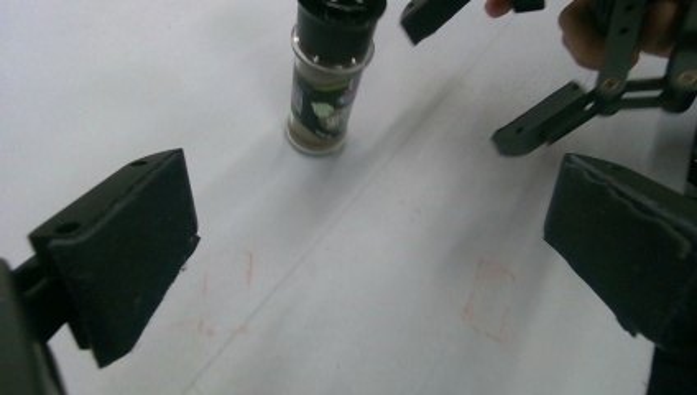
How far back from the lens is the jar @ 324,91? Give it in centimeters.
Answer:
18.4 centimeters
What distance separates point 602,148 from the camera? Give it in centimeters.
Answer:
29.5 centimeters
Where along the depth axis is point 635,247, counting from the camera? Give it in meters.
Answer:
0.065 meters
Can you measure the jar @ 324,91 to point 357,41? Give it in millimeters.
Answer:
31 millimeters
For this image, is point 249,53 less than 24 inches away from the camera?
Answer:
yes
